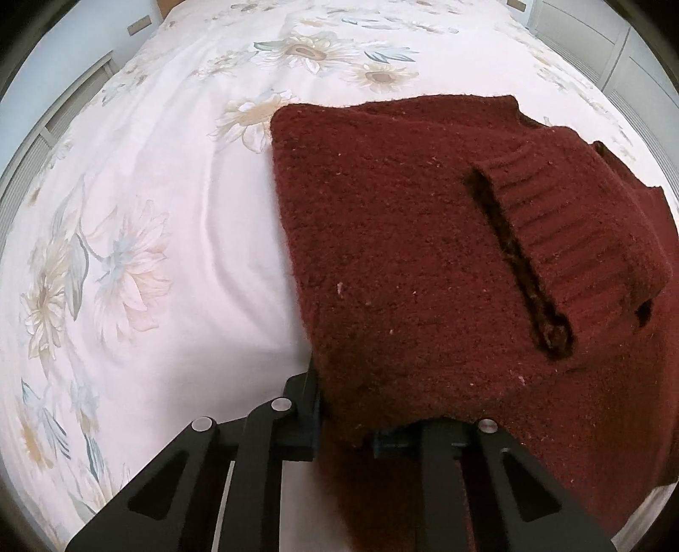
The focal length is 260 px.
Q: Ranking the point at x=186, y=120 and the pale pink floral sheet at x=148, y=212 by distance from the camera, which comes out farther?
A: point at x=186, y=120
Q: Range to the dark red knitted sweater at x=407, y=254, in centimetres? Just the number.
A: 10.2
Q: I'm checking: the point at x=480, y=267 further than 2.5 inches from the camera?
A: yes
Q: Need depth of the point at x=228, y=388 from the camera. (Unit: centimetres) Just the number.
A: 10.6
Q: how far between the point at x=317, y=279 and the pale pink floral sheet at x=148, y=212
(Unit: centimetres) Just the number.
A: 13.6
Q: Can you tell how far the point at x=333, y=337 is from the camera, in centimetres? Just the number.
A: 9.4
